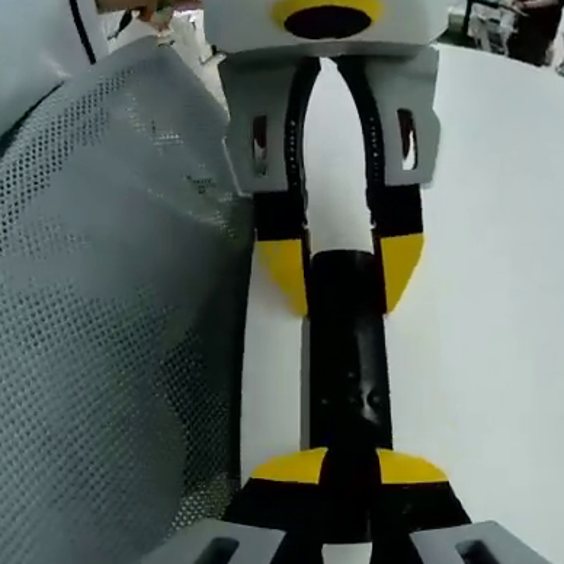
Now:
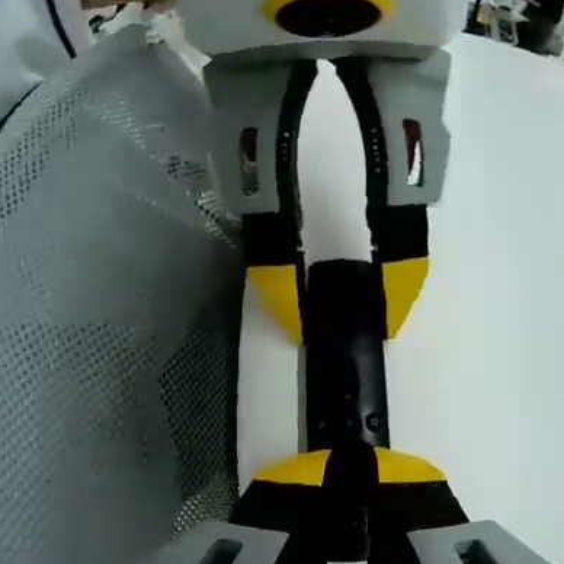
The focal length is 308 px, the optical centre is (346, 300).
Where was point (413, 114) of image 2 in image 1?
[406, 104]
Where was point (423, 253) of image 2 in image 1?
[418, 230]
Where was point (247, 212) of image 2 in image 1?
[258, 191]
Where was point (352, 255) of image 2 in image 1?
[352, 245]
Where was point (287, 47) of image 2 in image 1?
[293, 47]
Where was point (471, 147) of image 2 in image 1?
[464, 148]
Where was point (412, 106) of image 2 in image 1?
[405, 97]
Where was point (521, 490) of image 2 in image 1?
[525, 467]
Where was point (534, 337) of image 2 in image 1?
[529, 318]
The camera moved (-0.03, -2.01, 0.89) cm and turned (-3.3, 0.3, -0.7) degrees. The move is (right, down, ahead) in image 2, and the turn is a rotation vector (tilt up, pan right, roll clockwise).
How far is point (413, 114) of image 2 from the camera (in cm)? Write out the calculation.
Match in image 1: (406, 104)
Lens distortion: too large to triangulate
Depth ≈ 9.4 cm
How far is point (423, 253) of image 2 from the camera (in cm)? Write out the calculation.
Match in image 1: (418, 230)
Lens distortion: small
Corrected for the turn = (418, 230) rotated by (3.3, -0.3, 0.7) degrees = (418, 212)
Shift in y = 212 - 253 = -41 px
Pixels from centre = 212 - 300 = -88 px
Depth = (focal length * move down - pixels from centre * move ahead) / shift = (308 * (-2.01) - (-88) * 0.89) / (-41) = (-619.08 - (-78.32)) / (-41) = -540.76 / (-41) = 13.2 cm
